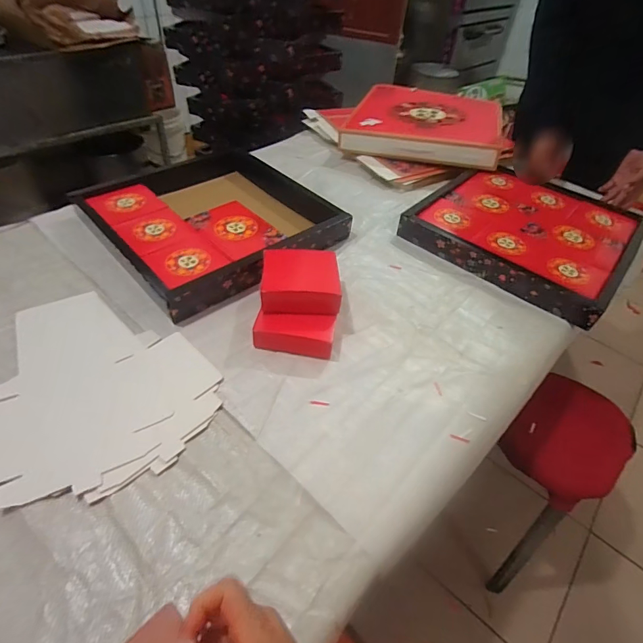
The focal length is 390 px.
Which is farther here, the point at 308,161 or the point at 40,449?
the point at 308,161

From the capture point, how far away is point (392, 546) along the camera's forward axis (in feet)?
1.53

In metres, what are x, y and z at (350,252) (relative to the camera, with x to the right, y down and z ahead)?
(0.061, -0.147, 0.835)

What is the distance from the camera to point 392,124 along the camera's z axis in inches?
42.50

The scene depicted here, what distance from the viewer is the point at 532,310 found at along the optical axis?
75.7cm

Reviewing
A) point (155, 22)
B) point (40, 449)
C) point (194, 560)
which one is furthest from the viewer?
point (155, 22)

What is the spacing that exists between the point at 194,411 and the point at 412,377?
334mm

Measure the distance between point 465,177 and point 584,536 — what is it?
0.97m

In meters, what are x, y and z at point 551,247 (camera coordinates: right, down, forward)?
(0.486, -0.156, 0.829)

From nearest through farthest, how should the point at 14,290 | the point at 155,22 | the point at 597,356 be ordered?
the point at 14,290 → the point at 597,356 → the point at 155,22

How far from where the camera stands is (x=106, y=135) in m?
1.70

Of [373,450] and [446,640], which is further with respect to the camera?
[446,640]

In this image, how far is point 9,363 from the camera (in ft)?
1.97

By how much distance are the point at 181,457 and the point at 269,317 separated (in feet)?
0.79

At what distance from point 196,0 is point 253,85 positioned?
24.2 centimetres

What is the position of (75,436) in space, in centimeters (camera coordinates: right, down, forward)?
(-32.5, 15.1, 51.9)

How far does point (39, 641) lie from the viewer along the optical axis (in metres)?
0.38

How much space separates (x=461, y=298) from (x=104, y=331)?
2.130 feet

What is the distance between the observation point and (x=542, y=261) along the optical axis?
787 mm

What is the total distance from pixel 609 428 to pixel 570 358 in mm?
824

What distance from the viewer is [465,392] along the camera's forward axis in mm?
615

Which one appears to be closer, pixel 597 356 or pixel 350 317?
pixel 350 317

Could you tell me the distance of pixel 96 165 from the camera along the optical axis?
176.9 cm
